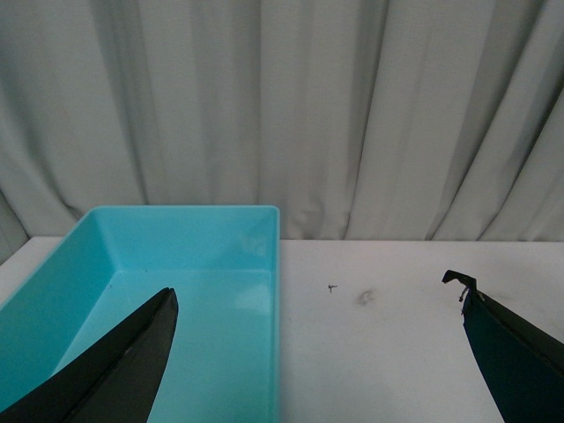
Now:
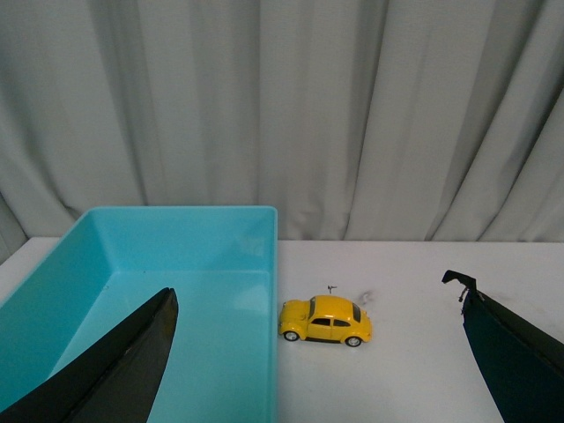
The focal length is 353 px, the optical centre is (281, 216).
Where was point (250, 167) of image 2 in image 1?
[251, 167]
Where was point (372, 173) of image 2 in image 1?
[373, 172]
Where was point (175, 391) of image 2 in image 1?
[177, 390]
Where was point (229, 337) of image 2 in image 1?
[230, 336]
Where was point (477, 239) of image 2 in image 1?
[477, 238]
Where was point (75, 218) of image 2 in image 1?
[77, 218]
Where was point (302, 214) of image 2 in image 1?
[303, 214]
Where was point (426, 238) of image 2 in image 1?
[426, 237]
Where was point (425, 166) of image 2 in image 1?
[425, 165]
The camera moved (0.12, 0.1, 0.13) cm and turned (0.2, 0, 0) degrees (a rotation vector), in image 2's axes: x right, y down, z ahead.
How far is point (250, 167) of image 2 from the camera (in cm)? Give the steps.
In image 1: (251, 167)
Lens distortion: small
With the camera's turn undone = (251, 167) rotated by (-0.2, 0, 0) degrees = (251, 168)
Disparity in x = 251 - 250 = 1 px, too small to triangulate
Depth by eye: about 48.7 cm
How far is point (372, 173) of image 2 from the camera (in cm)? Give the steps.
In image 1: (373, 172)
Lens distortion: small
With the camera's turn undone = (373, 172) rotated by (-0.2, 0, 0) degrees = (373, 173)
Disparity in x = 373 - 372 = 1 px, too small to triangulate
Depth by eye: about 48.1 cm
